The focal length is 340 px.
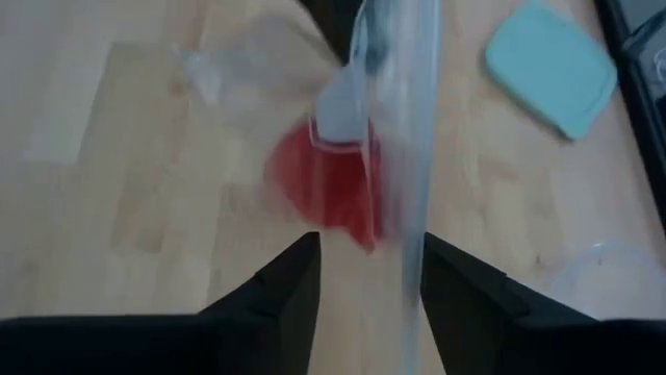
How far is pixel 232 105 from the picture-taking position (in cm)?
34.1

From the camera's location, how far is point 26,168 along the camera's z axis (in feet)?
0.953

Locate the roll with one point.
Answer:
[328,193]

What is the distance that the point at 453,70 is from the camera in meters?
0.400

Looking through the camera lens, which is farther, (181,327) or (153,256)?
(153,256)

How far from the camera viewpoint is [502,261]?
0.332 meters

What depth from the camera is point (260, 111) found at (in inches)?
13.50

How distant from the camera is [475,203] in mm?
348

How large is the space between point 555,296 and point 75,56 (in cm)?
52.8

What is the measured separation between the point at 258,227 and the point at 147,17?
261 millimetres

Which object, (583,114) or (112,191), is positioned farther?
(583,114)

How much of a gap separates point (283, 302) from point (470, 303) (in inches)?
1.53

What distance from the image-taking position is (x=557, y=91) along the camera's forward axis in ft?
1.339

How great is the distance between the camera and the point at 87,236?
280 mm

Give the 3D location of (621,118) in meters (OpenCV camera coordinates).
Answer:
(0.358, -0.088, 0.419)

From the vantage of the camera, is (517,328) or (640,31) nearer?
(517,328)

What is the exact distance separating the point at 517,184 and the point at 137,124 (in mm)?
390

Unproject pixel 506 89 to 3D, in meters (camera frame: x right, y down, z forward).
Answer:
(0.204, -0.119, 0.403)
